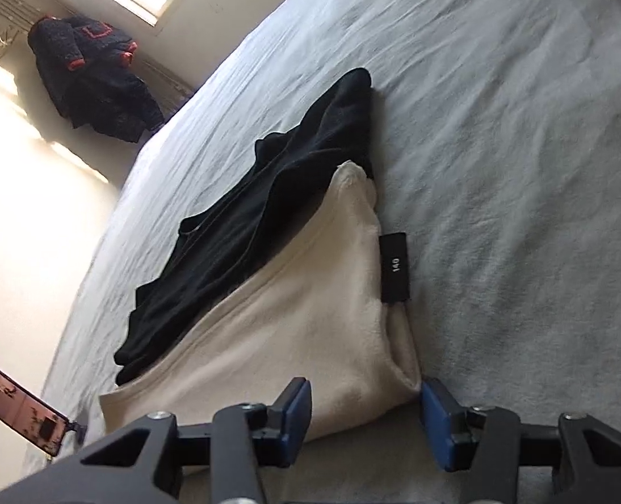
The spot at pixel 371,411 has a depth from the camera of 6 inches.
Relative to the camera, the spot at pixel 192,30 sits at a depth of 96 inches.
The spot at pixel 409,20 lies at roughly 14 inches from the camera.
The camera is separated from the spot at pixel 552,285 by 5 inches.
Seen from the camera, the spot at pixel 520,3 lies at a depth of 9 inches.
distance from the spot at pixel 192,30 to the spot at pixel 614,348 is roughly 115 inches
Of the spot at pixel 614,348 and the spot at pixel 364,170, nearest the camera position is the spot at pixel 614,348.
